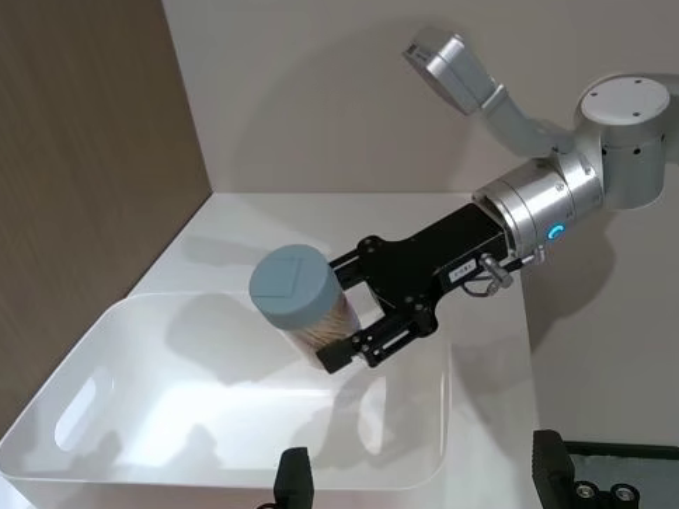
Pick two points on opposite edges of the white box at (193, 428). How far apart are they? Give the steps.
Physical span ~ 31.8 cm
Edge pixels: (20, 416), (445, 447)
Apparent span = sqrt((445 - 20)**2 + (447 - 416)**2) = 426 px
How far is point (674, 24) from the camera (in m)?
0.708
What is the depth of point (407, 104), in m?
0.802
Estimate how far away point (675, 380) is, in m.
1.027
